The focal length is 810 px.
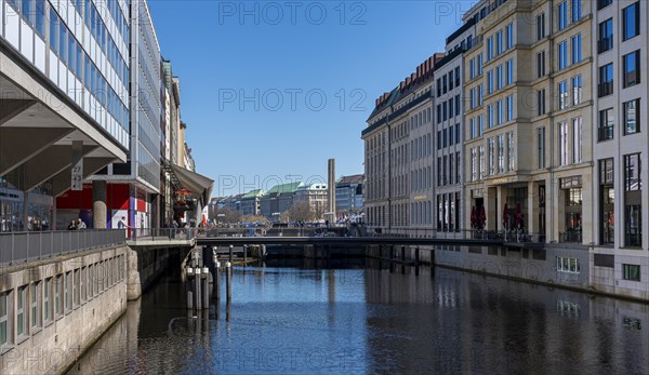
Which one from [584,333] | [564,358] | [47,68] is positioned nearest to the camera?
[47,68]

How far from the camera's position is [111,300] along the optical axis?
36.7 m

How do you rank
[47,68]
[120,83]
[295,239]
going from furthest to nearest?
[295,239]
[120,83]
[47,68]

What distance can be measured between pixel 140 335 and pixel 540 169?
34927 millimetres

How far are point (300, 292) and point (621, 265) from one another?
20.7m

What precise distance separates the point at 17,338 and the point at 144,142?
3803cm

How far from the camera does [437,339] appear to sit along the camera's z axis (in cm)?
3322

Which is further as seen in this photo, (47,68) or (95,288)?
(95,288)

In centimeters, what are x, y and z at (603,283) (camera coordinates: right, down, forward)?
(1647, 569, 4800)

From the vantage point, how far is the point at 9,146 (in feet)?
95.6

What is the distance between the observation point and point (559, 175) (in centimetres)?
5534

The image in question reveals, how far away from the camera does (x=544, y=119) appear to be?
5794 cm

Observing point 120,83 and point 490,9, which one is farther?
point 490,9

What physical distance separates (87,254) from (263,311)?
14900 mm

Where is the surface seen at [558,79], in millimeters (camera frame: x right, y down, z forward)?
(16001, -7391, 55469)

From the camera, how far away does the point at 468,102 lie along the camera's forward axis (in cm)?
7594

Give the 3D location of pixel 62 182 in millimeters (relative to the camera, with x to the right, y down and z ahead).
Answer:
(-14308, -295, 44281)

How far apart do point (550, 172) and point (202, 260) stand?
27.2m

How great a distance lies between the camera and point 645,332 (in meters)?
33.8

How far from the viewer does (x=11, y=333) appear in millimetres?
18547

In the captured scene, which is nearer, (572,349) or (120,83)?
(572,349)

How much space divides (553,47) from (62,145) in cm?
3576

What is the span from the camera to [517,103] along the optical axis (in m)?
60.1
